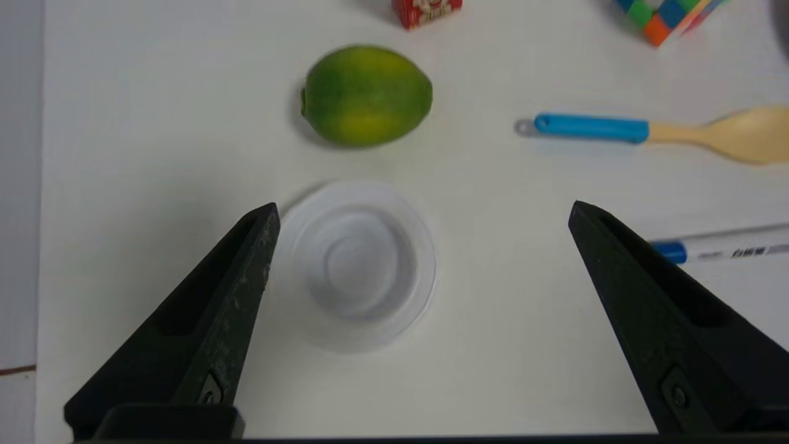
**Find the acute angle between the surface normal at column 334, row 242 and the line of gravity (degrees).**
0

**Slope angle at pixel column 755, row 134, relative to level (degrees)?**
5

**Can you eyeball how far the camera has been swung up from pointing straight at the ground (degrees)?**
13

